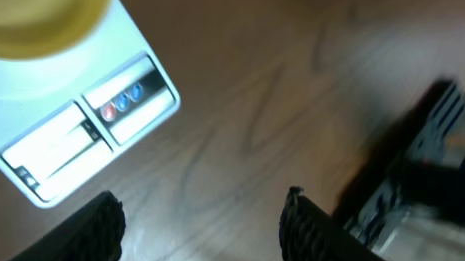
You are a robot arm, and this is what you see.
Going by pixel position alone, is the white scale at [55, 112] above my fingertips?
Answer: yes
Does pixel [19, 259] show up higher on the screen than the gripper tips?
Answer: no
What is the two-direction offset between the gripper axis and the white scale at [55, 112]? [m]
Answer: 0.118 meters to the left, 0.051 meters down
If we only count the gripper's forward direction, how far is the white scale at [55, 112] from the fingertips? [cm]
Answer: approximately 15.4 centimeters
